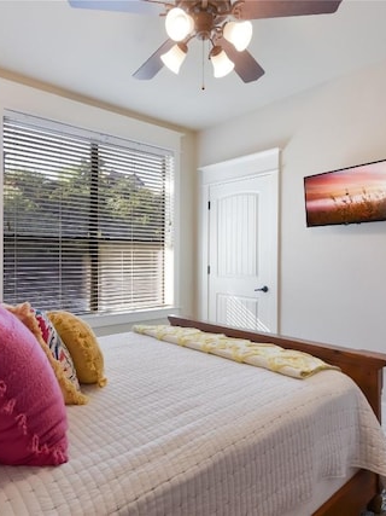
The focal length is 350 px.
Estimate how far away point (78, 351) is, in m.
1.43
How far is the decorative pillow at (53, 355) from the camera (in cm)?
122.9
